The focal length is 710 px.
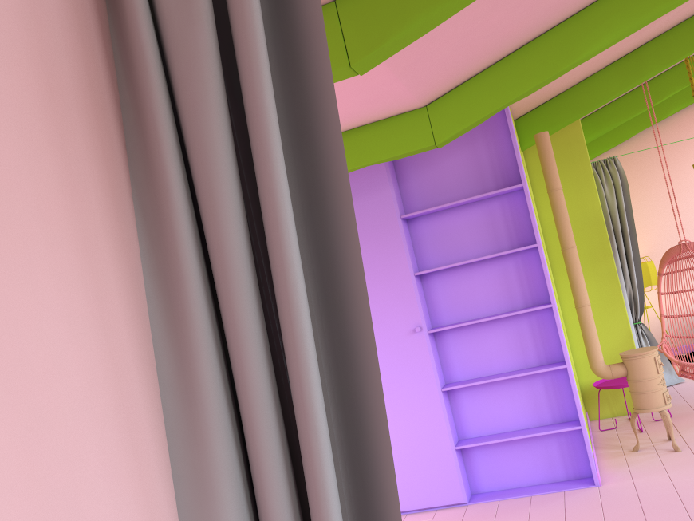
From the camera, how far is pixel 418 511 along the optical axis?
18.4 feet

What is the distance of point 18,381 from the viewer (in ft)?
2.69

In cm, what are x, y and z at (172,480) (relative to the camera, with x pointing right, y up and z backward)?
(-26, -33, -106)

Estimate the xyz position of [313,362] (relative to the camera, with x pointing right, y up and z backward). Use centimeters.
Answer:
(-5, -15, -101)

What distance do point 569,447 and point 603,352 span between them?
205cm

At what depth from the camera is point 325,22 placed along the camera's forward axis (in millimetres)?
2852

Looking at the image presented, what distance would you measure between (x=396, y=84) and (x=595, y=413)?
4.69m

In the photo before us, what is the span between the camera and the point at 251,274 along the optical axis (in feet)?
3.45

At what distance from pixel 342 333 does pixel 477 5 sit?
2.95 m

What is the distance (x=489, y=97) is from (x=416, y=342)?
1989 millimetres

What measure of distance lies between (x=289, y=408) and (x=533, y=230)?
15.4 feet

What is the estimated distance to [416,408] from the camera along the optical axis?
18.4ft

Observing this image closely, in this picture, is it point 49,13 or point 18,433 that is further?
point 49,13

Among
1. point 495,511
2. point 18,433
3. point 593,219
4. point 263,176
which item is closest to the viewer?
point 18,433

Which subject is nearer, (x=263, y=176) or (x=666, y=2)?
(x=263, y=176)

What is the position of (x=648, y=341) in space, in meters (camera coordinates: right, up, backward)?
(3.57, -0.97, -8.33)

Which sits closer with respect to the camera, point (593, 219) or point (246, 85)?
point (246, 85)

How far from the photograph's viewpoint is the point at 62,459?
2.80 ft

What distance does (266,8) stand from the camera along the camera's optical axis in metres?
1.19

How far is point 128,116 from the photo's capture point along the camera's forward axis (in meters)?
1.18

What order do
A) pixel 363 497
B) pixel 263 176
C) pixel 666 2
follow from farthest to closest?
pixel 666 2 > pixel 363 497 > pixel 263 176

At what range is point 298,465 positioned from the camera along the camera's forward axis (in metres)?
1.19

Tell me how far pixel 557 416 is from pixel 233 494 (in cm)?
493
